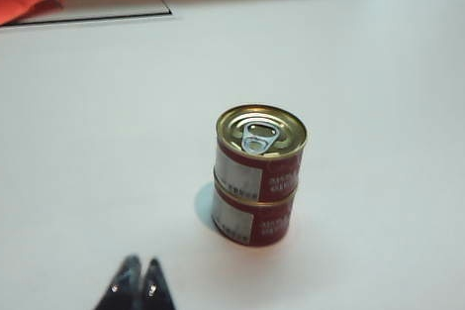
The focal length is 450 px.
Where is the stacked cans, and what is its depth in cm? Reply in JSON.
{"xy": [259, 175], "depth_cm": 25.2}
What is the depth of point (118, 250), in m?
0.282
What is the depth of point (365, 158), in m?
0.367
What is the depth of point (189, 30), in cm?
58.3
